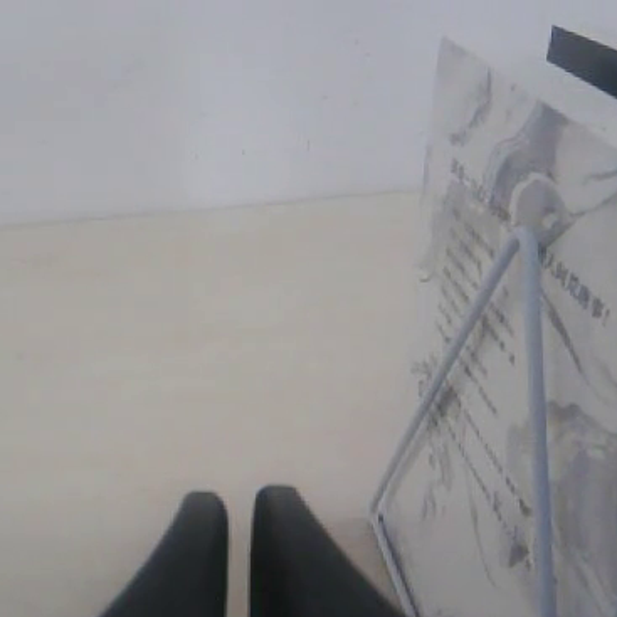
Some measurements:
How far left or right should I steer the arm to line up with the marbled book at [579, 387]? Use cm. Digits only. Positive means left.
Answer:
-8.2
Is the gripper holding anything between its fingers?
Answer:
No, there is nothing between the gripper's fingers.
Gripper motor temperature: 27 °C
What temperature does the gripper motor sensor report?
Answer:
The gripper motor sensor reports 27 °C.
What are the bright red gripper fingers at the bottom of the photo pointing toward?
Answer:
The gripper fingers are dark grey or black, not bright red, and they point toward the pale surface ahead.
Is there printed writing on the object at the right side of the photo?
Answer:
Yes, there is.
